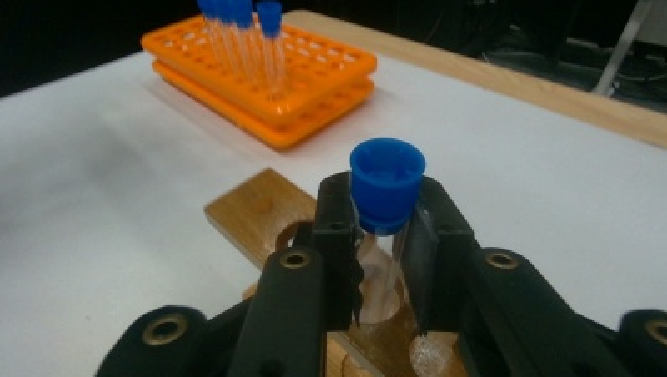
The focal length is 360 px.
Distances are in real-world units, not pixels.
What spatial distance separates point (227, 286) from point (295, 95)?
0.151m

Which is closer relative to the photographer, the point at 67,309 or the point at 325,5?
the point at 67,309

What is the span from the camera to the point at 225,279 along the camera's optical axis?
22.5cm

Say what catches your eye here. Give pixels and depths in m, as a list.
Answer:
- wooden rack (254, 211): 0.147 m
- blue cap (387, 185): 0.065 m

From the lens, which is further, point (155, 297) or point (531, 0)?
point (531, 0)

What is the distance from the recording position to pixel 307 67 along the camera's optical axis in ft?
1.070

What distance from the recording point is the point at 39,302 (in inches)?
8.71

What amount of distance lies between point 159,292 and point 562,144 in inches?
12.69

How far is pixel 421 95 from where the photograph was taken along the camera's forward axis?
364mm

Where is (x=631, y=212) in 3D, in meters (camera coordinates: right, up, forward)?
(0.203, -0.016, 0.241)

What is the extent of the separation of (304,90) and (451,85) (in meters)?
0.171

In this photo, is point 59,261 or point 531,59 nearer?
point 59,261

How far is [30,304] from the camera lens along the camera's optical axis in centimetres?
22.1

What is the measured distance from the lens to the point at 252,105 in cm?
29.1

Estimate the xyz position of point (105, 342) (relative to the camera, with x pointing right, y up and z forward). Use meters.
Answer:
(-0.125, -0.085, 0.200)

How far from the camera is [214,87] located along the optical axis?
325 millimetres

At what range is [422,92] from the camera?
0.369 metres

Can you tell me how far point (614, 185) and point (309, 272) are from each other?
28.5 cm
